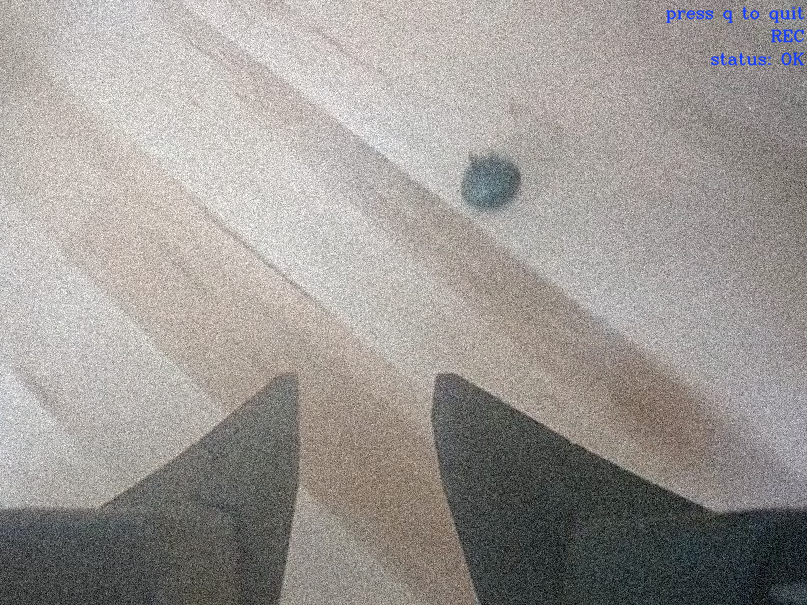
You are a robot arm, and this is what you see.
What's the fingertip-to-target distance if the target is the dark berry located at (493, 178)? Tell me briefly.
Around 7cm to the dark berry located at (493, 178).
